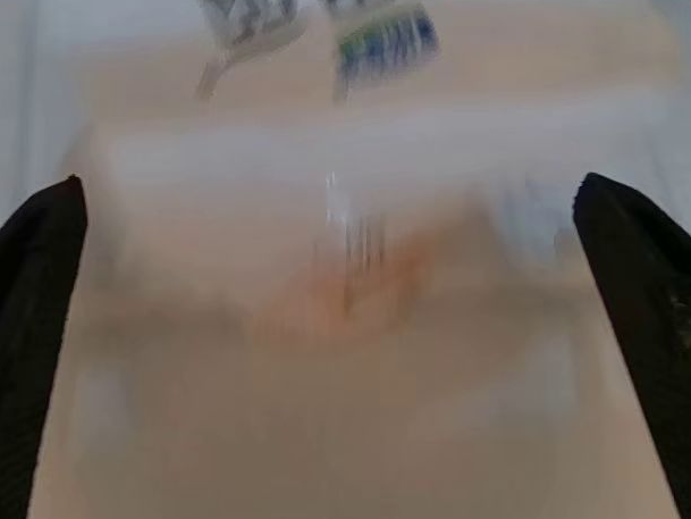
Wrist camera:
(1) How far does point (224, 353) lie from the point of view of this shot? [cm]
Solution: 13.5
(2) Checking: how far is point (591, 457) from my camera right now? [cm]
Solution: 13.6
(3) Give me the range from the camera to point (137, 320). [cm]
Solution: 13.5
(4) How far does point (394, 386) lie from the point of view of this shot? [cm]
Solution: 13.6
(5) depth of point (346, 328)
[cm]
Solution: 13.8
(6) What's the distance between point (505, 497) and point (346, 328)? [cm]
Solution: 4.0
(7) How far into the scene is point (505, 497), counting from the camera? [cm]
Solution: 13.3
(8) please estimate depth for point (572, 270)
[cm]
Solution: 14.7
